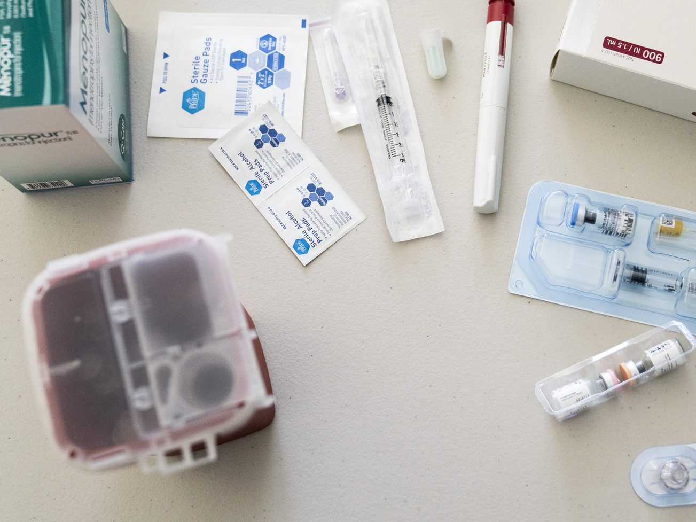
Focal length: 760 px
camera proximity the clear plastic vial case near 673,268 vs the teal menopur box: The teal menopur box.
the syringe in sterile wrapper near 385,110 depth value: 0.534 meters.
depth reading for the blurred plastic container: 0.390 meters.
